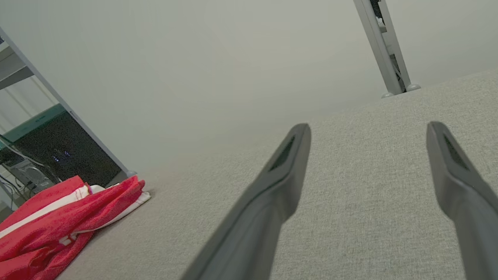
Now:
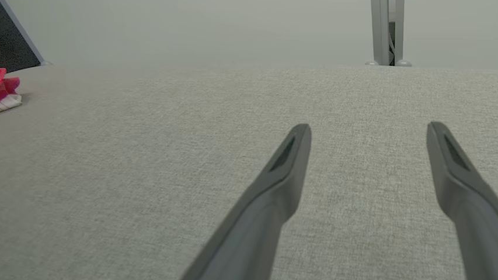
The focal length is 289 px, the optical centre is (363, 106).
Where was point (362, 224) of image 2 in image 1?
[399, 195]
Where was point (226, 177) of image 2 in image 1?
[312, 195]
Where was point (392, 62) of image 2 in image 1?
[403, 89]
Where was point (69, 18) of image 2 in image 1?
[142, 131]
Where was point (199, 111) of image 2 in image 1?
hidden
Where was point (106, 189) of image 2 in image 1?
hidden
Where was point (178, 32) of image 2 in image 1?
[229, 116]
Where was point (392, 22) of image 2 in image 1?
[391, 54]
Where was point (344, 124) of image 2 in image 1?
[374, 143]
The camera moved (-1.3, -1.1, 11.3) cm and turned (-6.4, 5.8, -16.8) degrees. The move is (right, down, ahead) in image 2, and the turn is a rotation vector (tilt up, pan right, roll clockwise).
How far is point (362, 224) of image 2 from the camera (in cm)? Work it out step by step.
Match in image 1: (399, 195)
Lens distortion: small
Corrected for the turn = (399, 195) rotated by (6.4, -5.8, 16.8) degrees = (348, 163)
Shift in y = 163 - 224 = -61 px
Pixels from centre = 163 - 106 = 57 px
Depth = (focal length * move down - pixels from centre * move ahead) / shift = (289 * (-1.1) - 57 * 11.3) / (-61) = (-317.9 - 644.1) / (-61) = -962 / (-61) = 15.8 cm
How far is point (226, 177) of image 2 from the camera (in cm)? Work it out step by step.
Match in image 1: (312, 195)
Lens distortion: small
Corrected for the turn = (312, 195) rotated by (6.4, -5.8, 16.8) degrees = (264, 140)
Shift in x = 264 - 226 = 38 px
Pixels from centre = 264 - 363 = -99 px
Depth = (focal length * move right - pixels from centre * move ahead) / shift = (289 * (-1.3) - (-99) * 11.3) / 38 = (-375.7 - (-1118.7)) / 38 = 743 / 38 = 19.6 cm
